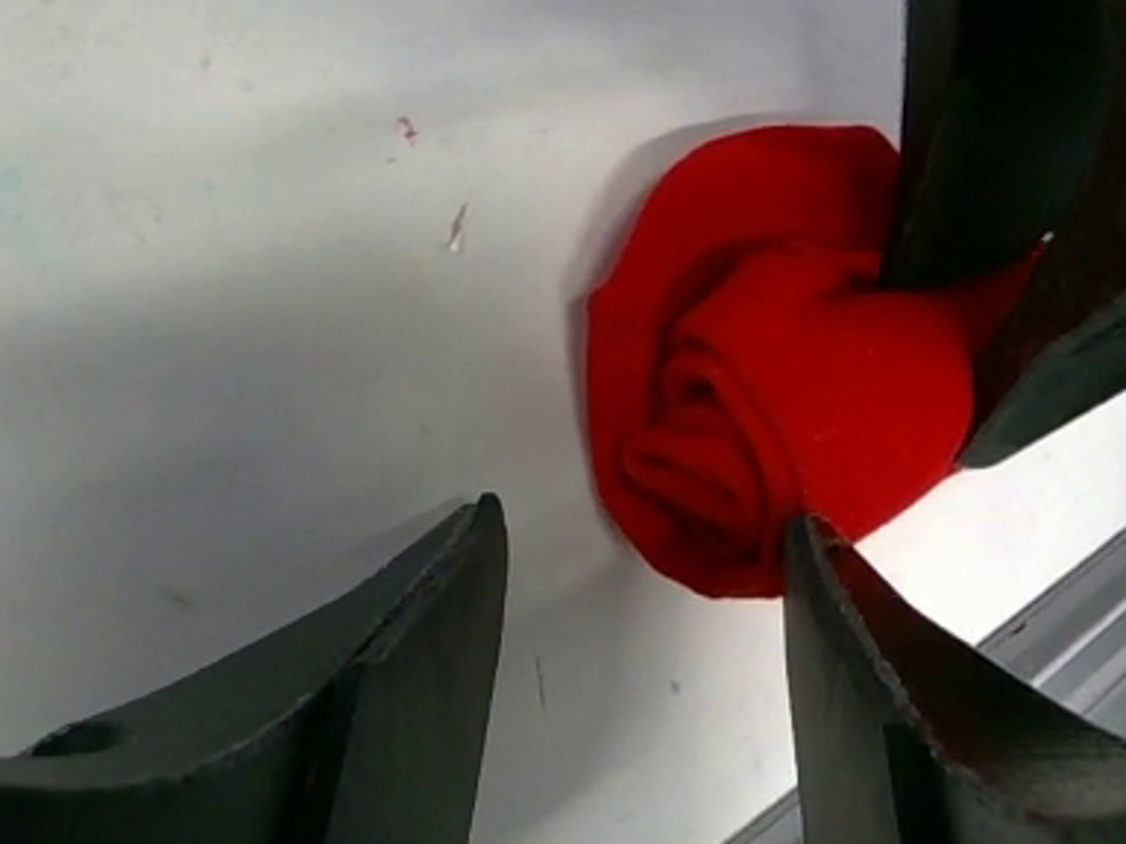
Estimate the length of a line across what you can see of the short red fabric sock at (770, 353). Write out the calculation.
Physical size ~ 5.7 cm
Opposite edges: (627, 235), (930, 485)
Apparent size = sqrt((930 - 627)**2 + (485 - 235)**2) = 393 px
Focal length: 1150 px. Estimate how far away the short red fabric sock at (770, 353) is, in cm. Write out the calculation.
Distance = focal length * physical size / apparent size = 1150 * 5.7 / 393 = 16.7 cm
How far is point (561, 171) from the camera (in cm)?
16.6
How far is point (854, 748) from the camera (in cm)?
8.7
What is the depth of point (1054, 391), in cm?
16.7
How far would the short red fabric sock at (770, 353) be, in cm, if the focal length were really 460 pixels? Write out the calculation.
Distance = focal length * physical size / apparent size = 460 * 5.7 / 393 = 6.7 cm
